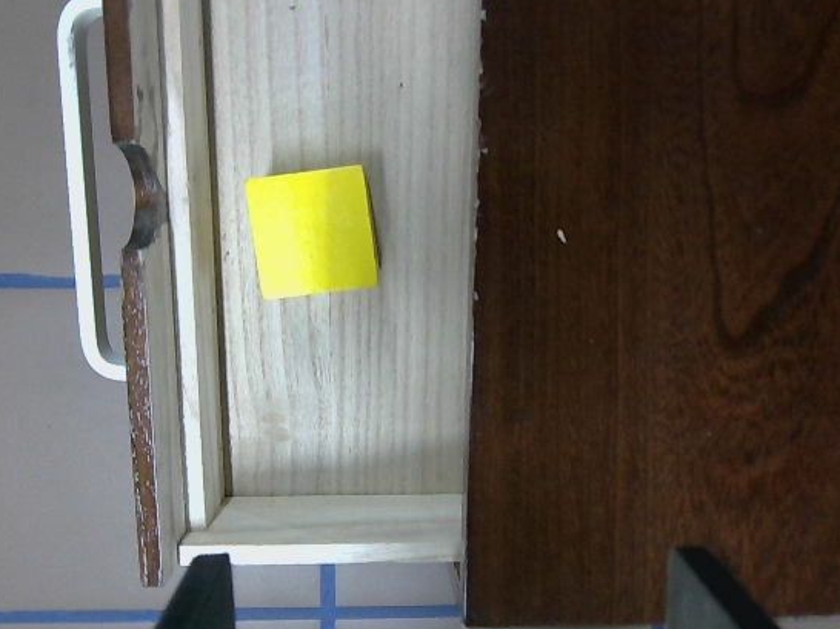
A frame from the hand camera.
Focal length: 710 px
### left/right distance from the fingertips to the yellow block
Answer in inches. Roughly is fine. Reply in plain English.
The left-right offset of the yellow block with respect to the end effector is 2 inches to the left.

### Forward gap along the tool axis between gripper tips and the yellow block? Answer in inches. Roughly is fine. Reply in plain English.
The fingertips would draw level with the yellow block after a forward move of 6 inches.

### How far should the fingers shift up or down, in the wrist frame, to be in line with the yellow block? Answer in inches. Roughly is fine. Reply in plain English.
For the arm to point straight at the yellow block, its up/down shift in the gripper's own frame is 3 inches up.

